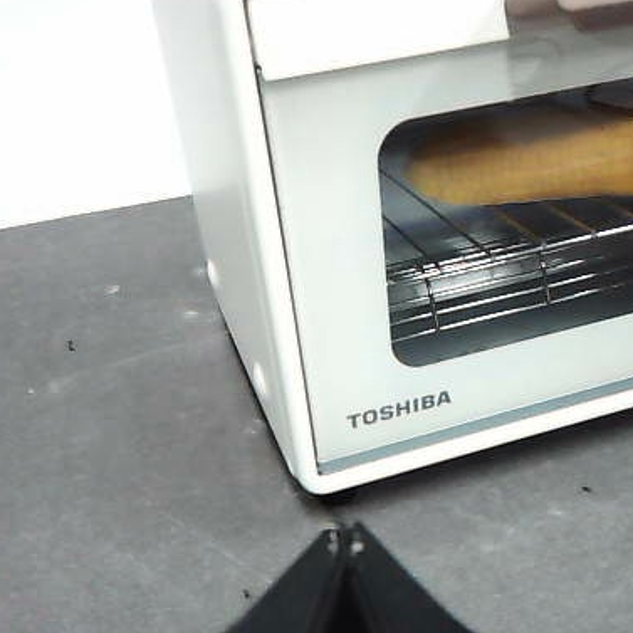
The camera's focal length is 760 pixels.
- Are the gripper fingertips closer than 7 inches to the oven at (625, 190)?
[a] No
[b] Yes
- a
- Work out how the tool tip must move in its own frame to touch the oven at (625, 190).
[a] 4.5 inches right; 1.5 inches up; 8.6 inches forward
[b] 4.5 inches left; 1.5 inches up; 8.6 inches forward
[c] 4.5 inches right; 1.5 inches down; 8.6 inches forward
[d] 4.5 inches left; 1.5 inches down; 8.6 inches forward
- a
